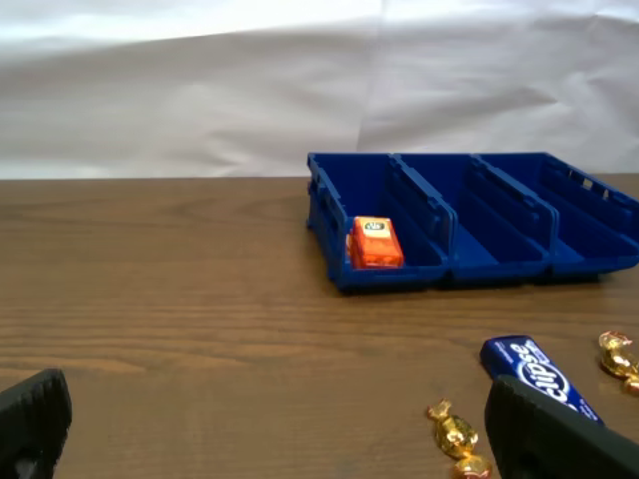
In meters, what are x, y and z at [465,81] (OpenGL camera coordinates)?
(0.189, 0.207, -0.590)

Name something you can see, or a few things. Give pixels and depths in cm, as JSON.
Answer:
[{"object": "blue tray", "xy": [478, 218], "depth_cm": 50.3}]

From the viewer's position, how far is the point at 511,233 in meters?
0.455

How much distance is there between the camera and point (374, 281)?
1.293ft

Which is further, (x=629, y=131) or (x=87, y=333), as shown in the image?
(x=629, y=131)

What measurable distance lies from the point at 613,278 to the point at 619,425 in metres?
0.208

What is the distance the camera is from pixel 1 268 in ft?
1.265

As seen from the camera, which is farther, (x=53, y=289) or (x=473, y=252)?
(x=473, y=252)

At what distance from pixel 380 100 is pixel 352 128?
50mm

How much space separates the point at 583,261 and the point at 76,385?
0.452 meters

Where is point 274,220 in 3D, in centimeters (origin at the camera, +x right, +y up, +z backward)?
(-5.5, 2.3, -52.3)

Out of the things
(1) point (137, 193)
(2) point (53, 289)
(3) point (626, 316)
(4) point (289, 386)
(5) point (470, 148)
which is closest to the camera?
(4) point (289, 386)

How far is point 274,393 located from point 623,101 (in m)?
0.652

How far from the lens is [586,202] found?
0.478 metres

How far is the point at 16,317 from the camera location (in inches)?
13.14

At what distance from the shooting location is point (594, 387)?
34.9 centimetres

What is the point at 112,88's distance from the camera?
505mm

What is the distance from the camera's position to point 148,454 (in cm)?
25.4
